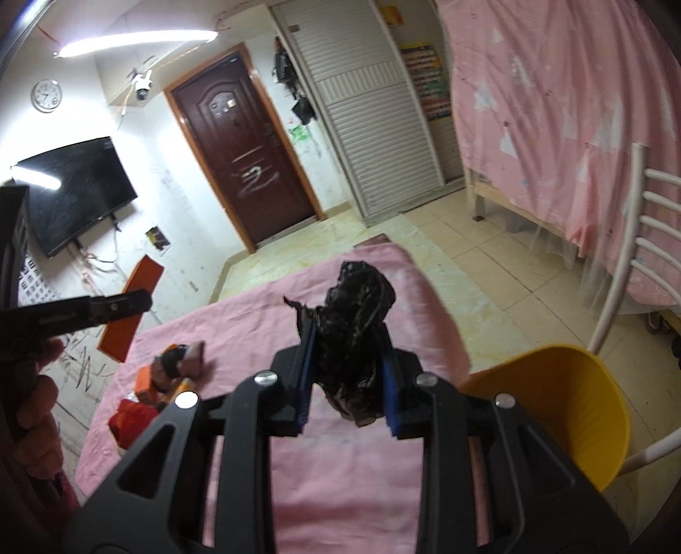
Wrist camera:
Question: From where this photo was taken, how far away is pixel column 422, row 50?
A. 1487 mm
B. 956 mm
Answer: A.

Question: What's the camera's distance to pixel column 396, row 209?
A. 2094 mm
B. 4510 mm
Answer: A.

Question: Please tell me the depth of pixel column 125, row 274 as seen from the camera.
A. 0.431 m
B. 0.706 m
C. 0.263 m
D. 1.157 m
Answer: D.

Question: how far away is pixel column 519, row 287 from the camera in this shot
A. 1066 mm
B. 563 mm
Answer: A.

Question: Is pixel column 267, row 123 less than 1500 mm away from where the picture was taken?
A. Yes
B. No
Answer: B.

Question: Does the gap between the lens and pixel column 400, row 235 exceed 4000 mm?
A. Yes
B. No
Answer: B.

